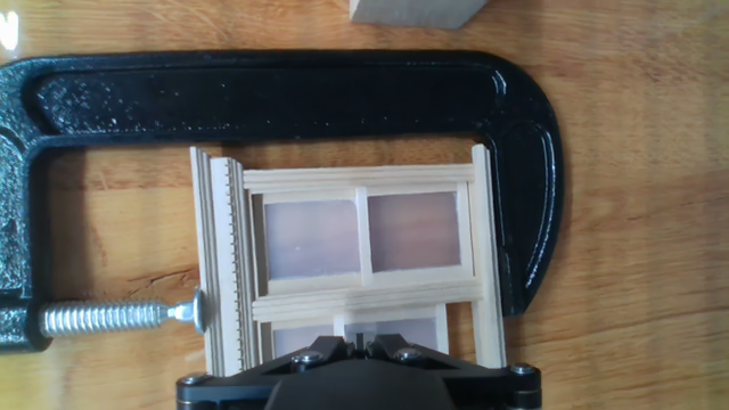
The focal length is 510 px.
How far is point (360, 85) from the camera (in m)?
0.263
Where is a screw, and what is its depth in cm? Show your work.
Location: (70, 318)
Edge pixels: (40, 321), (202, 310)
Size in pixels = sqrt((202 - 40)^2 + (321 - 310)^2) = 162 px
True size ≈ 7.1 cm
Distance from the camera = focal length * true size / size in pixels = 510 * 7.1 / 162 = 22.4 cm
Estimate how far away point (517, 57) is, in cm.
28.8
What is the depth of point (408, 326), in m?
0.271
